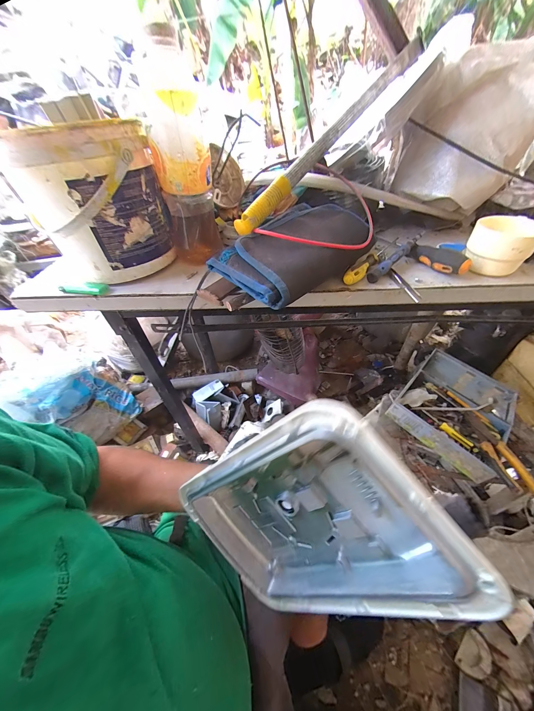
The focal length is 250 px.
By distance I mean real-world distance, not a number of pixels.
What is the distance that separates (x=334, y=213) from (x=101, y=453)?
0.518 metres

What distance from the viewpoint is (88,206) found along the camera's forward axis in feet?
1.032

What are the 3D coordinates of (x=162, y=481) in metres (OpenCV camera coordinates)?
(-0.152, 0.184, 0.358)

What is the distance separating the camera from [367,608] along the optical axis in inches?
8.57

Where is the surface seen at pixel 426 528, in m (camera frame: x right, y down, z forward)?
(0.105, 0.115, 0.162)

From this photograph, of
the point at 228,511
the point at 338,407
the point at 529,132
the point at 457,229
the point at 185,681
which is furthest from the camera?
the point at 457,229

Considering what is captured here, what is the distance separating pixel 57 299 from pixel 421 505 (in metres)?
0.525

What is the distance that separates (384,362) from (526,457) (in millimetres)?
643

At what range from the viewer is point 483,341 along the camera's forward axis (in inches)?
39.83

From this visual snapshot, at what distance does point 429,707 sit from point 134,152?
3.799 feet

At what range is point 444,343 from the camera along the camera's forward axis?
1186 millimetres

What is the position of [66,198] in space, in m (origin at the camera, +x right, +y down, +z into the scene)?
(-0.251, -0.197, 0.307)

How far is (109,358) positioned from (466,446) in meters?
1.268

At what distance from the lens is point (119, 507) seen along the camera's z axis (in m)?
0.354

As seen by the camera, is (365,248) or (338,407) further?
(365,248)

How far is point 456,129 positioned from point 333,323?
35.7 centimetres

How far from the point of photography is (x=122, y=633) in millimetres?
203

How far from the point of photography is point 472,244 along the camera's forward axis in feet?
1.212

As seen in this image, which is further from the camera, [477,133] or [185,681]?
[477,133]

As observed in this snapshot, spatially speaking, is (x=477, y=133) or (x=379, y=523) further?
(x=477, y=133)

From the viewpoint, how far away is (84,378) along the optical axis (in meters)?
0.766

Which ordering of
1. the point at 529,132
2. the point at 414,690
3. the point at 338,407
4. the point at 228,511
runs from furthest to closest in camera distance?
the point at 414,690 → the point at 529,132 → the point at 228,511 → the point at 338,407

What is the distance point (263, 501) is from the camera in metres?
0.271
